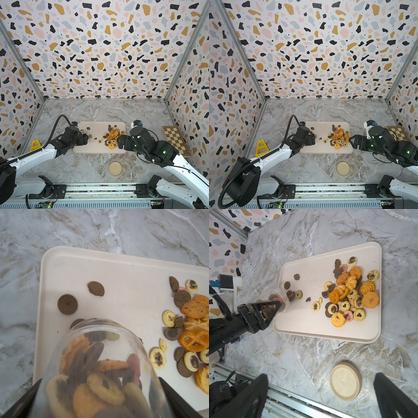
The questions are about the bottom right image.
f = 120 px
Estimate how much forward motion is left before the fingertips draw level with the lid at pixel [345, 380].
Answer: Along the tool axis, the lid at pixel [345, 380] sits beyond the tool tip by 132 mm.
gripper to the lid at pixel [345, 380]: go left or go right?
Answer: In the photo, the lid at pixel [345, 380] is found to the right of the gripper.
